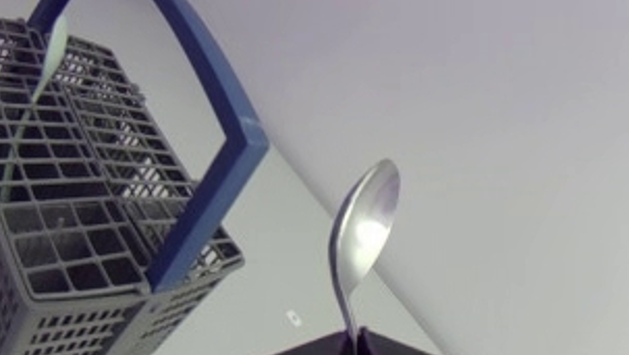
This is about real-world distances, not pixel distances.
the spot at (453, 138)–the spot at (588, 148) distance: 20 centimetres
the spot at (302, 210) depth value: 70 centimetres
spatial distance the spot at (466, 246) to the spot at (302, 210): 25 centimetres
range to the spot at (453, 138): 68 centimetres
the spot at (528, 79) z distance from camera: 62 centimetres
